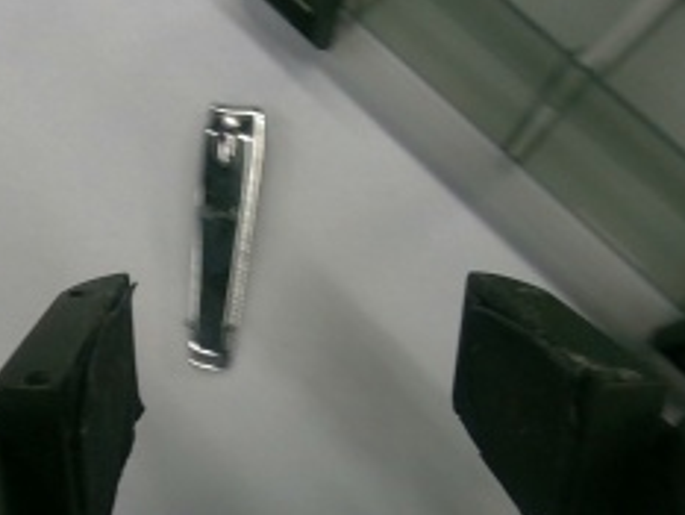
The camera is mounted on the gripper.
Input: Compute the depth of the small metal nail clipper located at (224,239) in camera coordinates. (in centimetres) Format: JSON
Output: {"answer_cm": 14}
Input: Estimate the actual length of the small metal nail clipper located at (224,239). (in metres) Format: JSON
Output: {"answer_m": 0.06}
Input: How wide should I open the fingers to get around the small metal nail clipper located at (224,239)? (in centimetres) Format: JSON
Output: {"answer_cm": 1}
